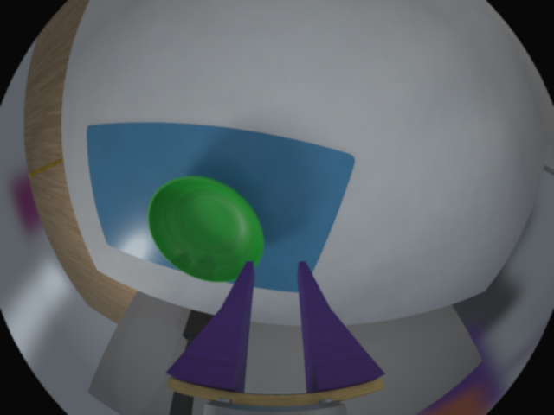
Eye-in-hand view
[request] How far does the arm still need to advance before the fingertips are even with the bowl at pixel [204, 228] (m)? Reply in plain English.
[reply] The bowl is 0.113 m ahead.
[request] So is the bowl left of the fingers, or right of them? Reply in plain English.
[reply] Left, no doubt.
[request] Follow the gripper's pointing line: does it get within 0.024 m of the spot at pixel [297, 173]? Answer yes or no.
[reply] No.
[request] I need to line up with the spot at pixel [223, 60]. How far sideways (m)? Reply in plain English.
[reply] Estimate: 0.059 m to the left.
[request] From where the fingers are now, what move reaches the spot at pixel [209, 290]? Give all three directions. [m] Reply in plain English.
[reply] You'd move 0.128 m to the left, 0.189 m down and 0.119 m forward.
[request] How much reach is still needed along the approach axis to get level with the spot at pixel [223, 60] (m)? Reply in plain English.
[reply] Around 0.117 m to go.
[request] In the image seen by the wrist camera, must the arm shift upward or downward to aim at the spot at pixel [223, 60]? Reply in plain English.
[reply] It has to go up to point at the spot at pixel [223, 60].
